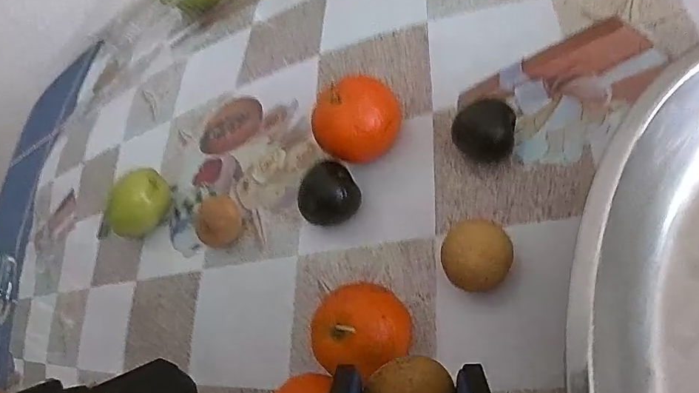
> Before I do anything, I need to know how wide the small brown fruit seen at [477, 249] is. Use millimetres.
25 millimetres
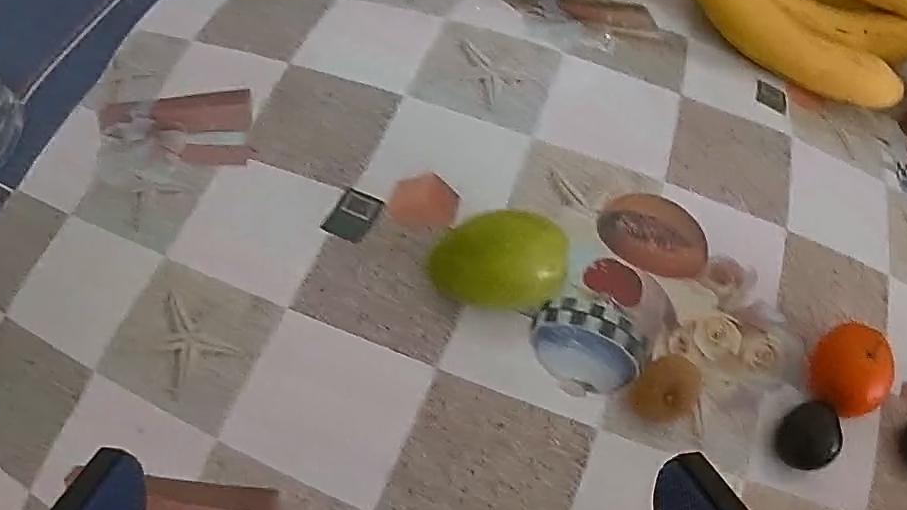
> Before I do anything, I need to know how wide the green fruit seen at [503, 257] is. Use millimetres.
37 millimetres
